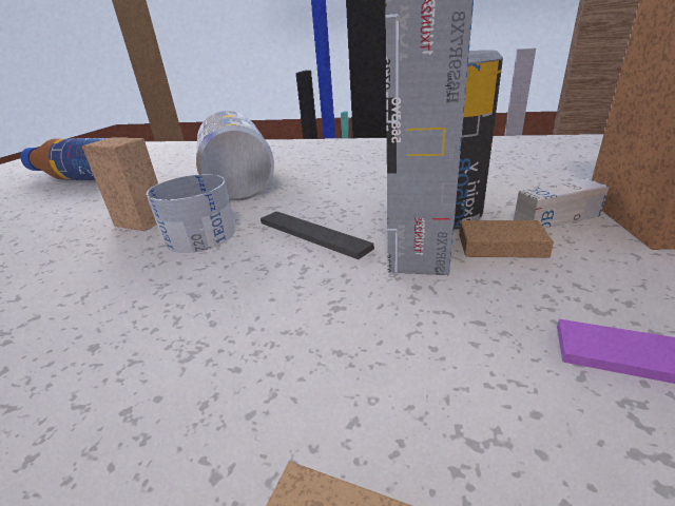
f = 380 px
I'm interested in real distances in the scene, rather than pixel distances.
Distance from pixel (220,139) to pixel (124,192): 9.5 cm
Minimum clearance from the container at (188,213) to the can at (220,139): 3.7 cm
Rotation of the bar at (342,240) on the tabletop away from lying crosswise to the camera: 41 degrees
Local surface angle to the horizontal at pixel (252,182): 90 degrees
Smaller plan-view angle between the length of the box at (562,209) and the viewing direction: 76 degrees
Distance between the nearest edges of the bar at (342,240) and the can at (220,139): 5.4 cm
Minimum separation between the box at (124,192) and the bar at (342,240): 9.7 cm
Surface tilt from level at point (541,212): 90 degrees
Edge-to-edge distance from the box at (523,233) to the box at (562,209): 0.7 cm
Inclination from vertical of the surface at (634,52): 0 degrees
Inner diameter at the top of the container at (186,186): 5.7 cm
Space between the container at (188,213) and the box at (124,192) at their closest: 2.9 cm
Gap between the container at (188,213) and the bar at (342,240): 2.3 cm
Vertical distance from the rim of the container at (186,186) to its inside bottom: 4.1 cm
